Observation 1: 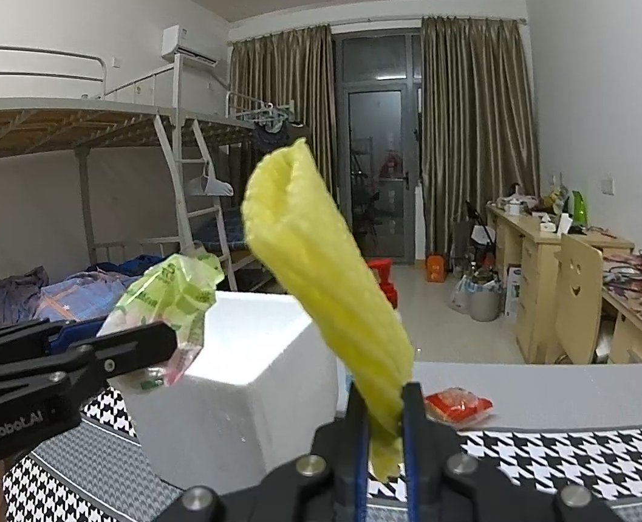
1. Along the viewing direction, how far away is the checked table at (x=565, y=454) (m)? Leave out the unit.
0.301
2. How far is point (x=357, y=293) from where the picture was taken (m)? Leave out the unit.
0.082
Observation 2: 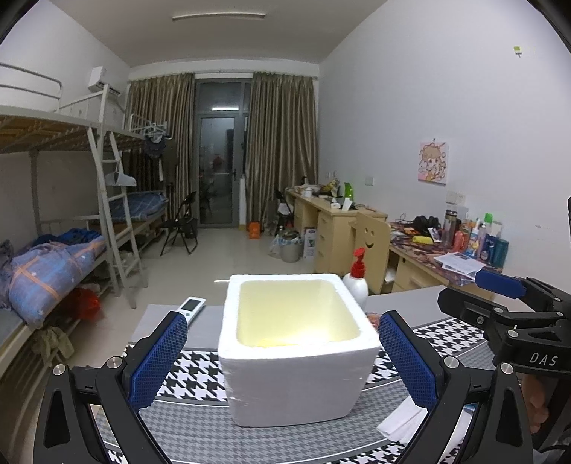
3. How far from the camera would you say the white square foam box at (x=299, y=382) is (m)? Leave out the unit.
0.208
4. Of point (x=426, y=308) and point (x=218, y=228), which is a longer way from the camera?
point (x=218, y=228)
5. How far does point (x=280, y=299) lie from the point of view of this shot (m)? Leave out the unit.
0.354
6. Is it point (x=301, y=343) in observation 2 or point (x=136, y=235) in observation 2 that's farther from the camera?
point (x=136, y=235) in observation 2
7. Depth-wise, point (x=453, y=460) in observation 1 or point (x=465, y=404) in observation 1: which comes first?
point (x=453, y=460) in observation 1
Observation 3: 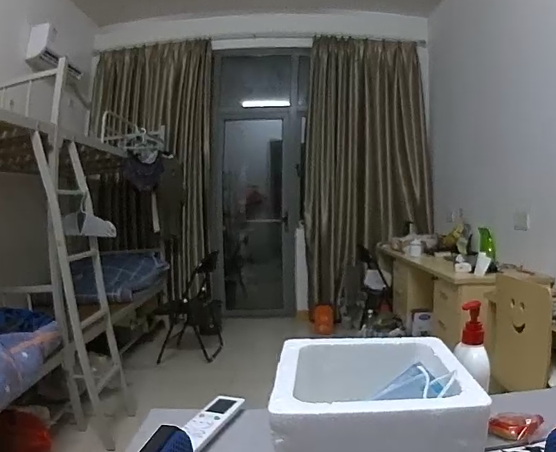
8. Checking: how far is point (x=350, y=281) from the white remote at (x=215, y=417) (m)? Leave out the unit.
3.057
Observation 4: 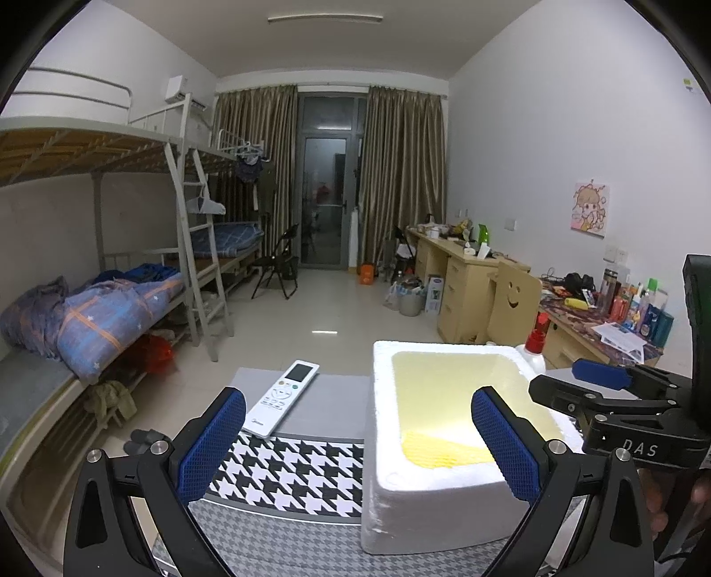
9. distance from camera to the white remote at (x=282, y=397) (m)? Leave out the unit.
0.393
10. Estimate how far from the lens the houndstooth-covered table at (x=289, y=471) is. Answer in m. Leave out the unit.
0.292
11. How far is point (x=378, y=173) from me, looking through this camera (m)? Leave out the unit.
3.313
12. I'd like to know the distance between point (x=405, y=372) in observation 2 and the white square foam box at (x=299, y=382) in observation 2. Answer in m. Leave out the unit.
0.173
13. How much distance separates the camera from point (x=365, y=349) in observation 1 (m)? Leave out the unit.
0.086
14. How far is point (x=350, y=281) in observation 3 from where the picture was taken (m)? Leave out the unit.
3.526
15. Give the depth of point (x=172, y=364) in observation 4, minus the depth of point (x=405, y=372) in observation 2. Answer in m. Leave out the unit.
1.338
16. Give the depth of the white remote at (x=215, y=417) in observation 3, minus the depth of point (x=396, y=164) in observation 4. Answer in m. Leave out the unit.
-2.721
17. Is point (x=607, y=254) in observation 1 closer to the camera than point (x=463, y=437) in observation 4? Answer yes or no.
No
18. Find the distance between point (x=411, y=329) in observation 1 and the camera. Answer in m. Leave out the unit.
2.413
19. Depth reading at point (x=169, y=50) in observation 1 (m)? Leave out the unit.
2.898
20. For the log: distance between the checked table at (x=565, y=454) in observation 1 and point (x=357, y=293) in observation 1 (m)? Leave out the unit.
0.393
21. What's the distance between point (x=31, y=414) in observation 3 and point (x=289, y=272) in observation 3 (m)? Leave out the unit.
2.867
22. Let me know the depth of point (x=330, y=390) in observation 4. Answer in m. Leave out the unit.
0.446
